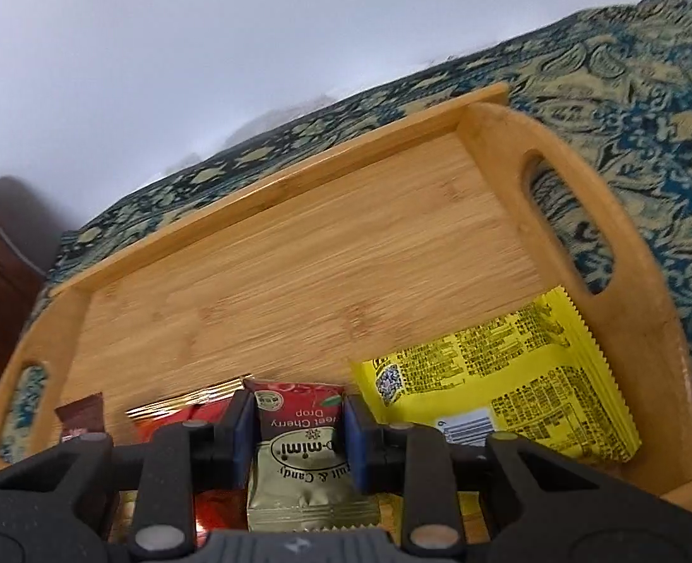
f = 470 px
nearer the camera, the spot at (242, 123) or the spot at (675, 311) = the spot at (675, 311)
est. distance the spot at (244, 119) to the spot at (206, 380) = 34 centimetres
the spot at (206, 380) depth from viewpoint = 23 centimetres
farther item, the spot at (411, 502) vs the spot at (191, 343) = the spot at (191, 343)
